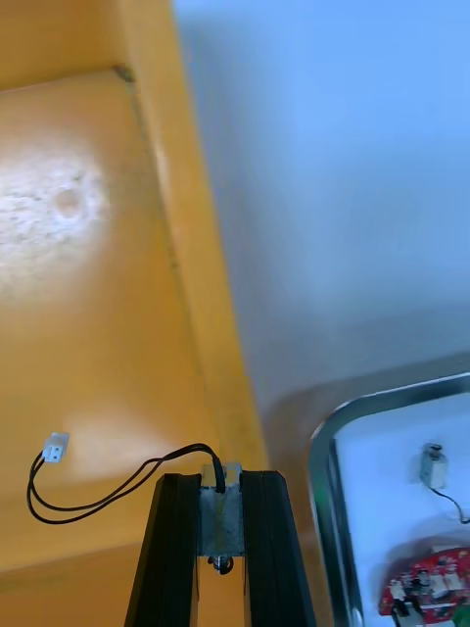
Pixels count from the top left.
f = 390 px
1. what depth is the white plug at
[cm] Format: JSON
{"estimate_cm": 22.5}
2. will need to grip the white plug, how wide is it
[cm] Format: JSON
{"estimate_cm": 1.3}
